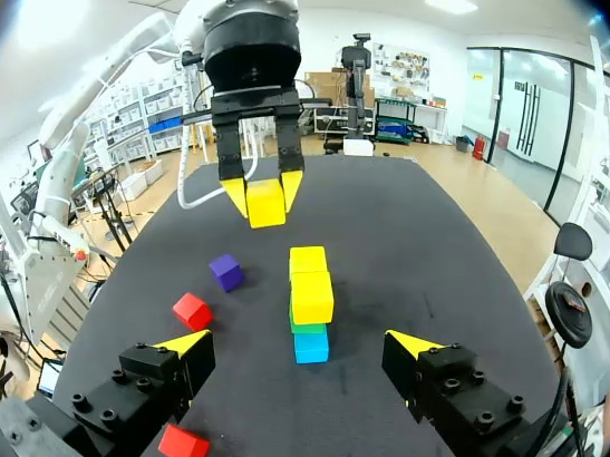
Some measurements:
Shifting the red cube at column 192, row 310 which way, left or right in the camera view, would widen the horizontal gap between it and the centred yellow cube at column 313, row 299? left
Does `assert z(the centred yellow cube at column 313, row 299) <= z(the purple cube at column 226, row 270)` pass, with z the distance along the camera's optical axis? yes
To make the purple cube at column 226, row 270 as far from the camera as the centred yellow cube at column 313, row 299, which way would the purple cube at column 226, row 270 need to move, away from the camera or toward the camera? toward the camera
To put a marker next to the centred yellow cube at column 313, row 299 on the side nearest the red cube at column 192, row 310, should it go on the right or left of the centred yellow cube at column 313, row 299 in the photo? left
